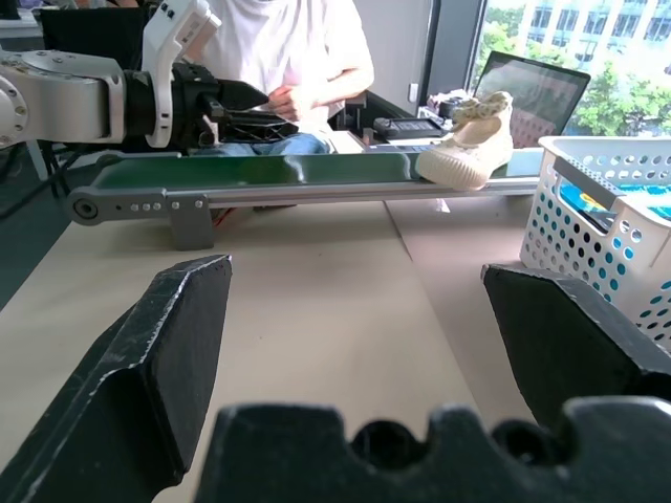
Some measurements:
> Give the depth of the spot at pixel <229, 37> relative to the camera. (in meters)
0.931 m
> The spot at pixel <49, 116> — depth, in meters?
0.299 m
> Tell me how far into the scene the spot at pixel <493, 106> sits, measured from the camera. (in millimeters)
399 mm
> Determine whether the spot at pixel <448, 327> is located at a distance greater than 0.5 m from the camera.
no
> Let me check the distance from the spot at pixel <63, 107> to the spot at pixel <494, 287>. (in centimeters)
32.6 cm
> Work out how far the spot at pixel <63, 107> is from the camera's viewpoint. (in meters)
0.298 m
